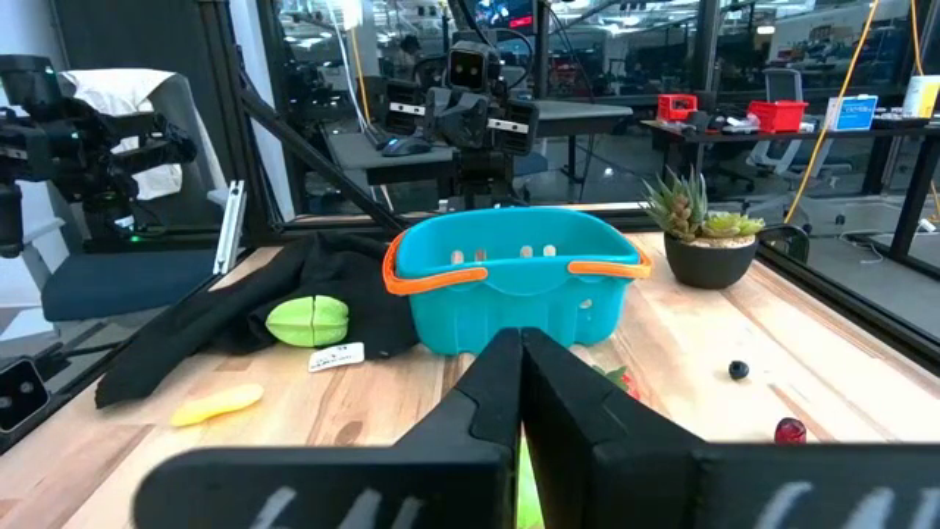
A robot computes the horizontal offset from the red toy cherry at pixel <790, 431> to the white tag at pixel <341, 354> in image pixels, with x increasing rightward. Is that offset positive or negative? negative
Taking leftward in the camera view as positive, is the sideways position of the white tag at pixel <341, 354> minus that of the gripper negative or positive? positive
